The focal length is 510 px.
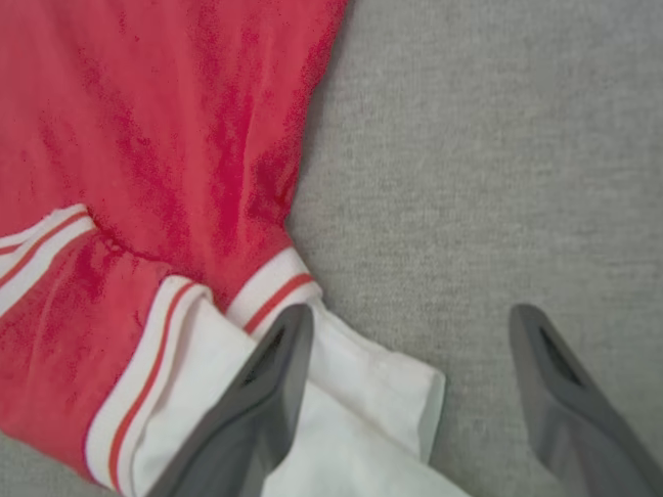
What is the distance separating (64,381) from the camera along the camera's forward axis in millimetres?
168

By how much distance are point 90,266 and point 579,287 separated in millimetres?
162

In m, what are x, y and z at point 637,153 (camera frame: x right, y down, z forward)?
(0.089, -0.028, 0.137)

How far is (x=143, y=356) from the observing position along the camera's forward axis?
0.159 meters

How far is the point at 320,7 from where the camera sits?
20.1cm

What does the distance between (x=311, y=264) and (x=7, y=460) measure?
135 millimetres

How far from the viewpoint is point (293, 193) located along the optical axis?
0.176 m

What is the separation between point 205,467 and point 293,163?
12.2cm

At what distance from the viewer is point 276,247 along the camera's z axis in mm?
163

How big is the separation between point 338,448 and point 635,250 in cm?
9.7

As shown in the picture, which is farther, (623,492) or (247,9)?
(247,9)

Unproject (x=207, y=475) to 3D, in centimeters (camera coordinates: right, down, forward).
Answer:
(-1.7, 3.1, 6.9)

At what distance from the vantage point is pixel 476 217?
0.149 meters

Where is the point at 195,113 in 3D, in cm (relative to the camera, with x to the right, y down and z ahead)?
(-5.0, -5.1, 20.1)

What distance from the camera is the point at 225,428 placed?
7.6 centimetres

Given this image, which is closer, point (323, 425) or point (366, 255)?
point (323, 425)

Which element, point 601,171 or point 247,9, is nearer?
point 601,171

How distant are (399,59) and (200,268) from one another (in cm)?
10.0

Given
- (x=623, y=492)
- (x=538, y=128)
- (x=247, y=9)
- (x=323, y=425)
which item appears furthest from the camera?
(x=247, y=9)

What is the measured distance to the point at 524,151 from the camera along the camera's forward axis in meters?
0.150

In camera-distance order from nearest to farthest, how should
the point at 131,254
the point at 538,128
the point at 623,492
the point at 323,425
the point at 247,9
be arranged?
the point at 623,492 < the point at 323,425 < the point at 538,128 < the point at 131,254 < the point at 247,9

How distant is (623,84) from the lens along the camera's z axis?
0.478 ft
